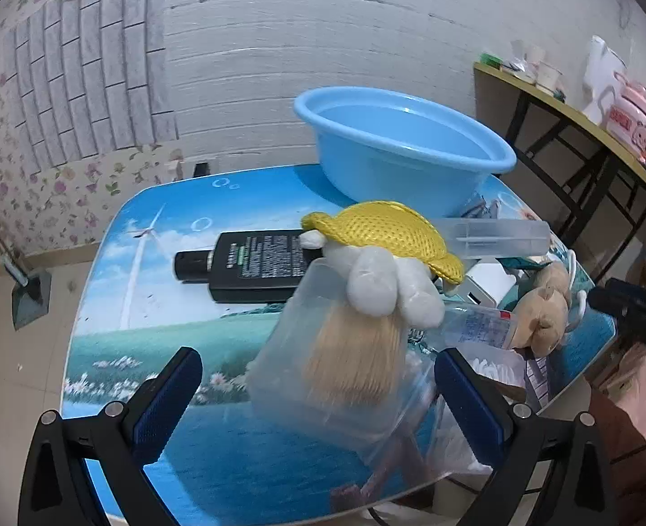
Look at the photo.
- the table at <214, 449> to the surface at <266, 445> dist: 3.1 centimetres
- black bottle visible: yes
